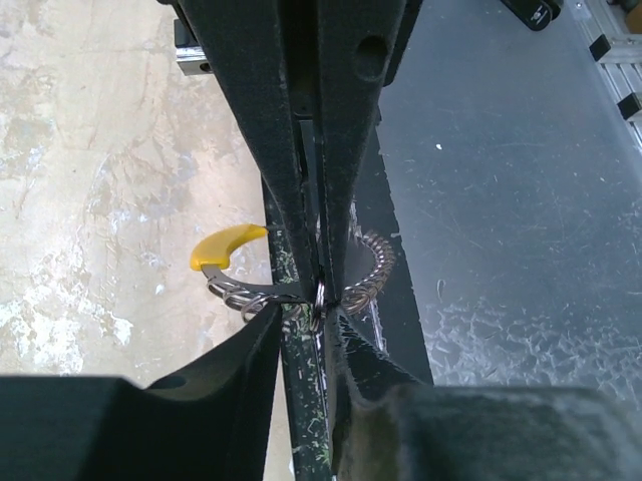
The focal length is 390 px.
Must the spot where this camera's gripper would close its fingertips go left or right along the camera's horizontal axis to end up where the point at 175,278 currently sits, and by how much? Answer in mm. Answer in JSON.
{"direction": "left", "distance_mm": 139}

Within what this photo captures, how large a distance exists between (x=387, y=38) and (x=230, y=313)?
0.334 meters

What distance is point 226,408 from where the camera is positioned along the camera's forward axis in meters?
0.056

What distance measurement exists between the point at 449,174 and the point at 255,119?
1.389 feet

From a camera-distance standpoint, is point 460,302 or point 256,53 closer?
point 256,53

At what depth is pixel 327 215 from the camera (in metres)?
0.110

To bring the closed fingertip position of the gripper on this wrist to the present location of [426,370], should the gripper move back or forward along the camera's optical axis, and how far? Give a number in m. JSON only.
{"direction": "forward", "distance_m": 0.241}

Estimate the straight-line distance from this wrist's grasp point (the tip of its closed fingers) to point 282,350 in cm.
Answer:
25.6

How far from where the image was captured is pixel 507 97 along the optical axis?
54.4 cm

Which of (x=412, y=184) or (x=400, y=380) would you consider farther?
(x=412, y=184)

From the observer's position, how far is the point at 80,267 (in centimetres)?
36.6

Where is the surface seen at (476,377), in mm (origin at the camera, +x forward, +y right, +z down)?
(397, 154, 136)

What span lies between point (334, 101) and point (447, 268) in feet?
1.222

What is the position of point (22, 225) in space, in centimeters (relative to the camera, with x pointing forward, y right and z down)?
(36.9, -29.0, -1.7)

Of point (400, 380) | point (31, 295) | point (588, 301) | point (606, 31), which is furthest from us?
point (606, 31)

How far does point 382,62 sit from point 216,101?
420mm

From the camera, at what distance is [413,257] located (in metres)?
0.430

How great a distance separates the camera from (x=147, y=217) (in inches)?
15.56

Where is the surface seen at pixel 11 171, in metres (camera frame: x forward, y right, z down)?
(0.385, -0.314, -0.072)

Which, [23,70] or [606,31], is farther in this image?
[606,31]

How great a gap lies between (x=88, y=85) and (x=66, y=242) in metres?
0.189

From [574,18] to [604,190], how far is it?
0.326 meters

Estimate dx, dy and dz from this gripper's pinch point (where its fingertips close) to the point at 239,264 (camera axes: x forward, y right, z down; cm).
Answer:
(24.9, -8.0, -0.4)

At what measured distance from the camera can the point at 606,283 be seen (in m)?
0.467

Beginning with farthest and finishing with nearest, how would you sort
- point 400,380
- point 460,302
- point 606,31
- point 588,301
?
1. point 606,31
2. point 588,301
3. point 460,302
4. point 400,380

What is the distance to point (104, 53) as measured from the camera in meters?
0.454

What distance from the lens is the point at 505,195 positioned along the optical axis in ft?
1.585
